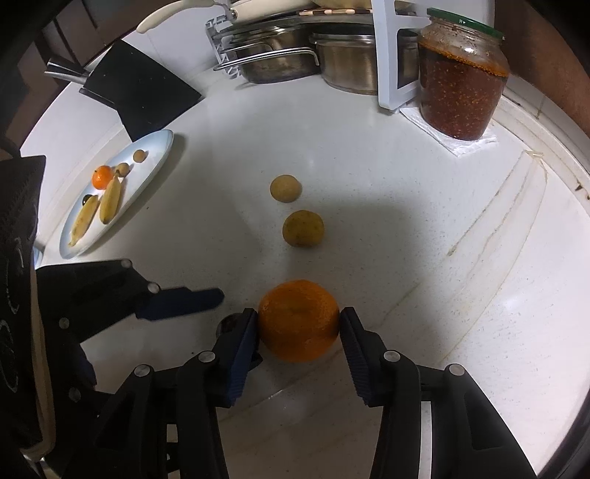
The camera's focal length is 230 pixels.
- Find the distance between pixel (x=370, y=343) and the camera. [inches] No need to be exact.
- 3 in
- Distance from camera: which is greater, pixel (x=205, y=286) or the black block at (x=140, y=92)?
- the black block at (x=140, y=92)
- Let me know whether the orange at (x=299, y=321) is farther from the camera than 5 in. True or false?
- false
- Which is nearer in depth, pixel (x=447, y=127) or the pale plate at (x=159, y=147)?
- pixel (x=447, y=127)
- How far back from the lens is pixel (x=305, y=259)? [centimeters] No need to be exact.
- 16 cm
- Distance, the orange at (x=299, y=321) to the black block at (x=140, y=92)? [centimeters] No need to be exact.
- 46 cm
